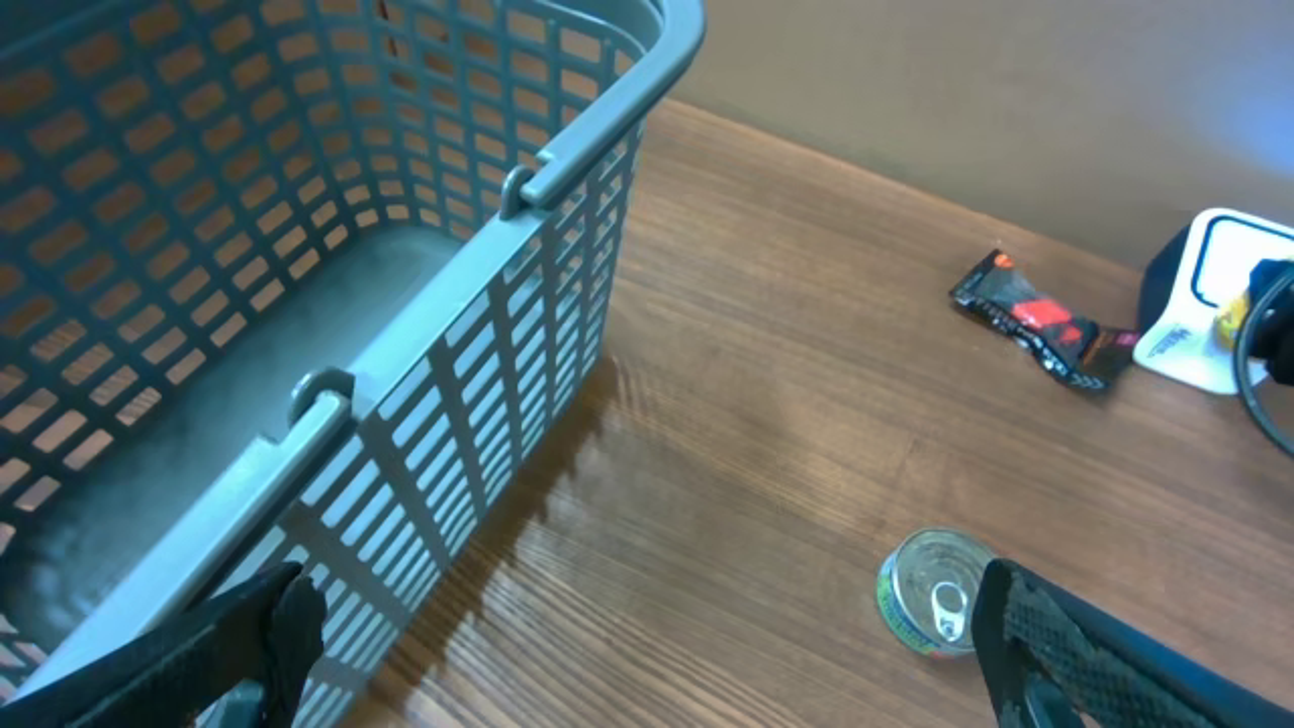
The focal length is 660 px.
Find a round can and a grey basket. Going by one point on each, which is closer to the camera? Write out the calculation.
Round can: at (933, 569), depth: about 40.8 cm
Grey basket: at (316, 178), depth: about 47.5 cm
Compare the depths: 40.8 < 47.5
Answer: round can
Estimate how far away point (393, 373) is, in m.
0.19
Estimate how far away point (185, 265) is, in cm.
41.1
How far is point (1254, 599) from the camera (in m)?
0.44
